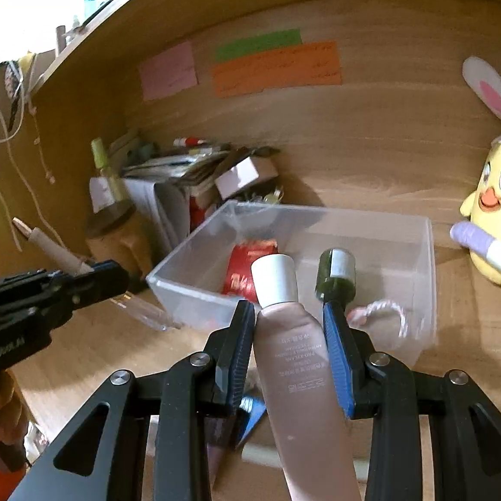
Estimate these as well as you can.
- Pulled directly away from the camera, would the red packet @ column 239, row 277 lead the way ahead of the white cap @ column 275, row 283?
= yes
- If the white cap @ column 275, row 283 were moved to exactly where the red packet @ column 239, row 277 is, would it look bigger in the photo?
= no
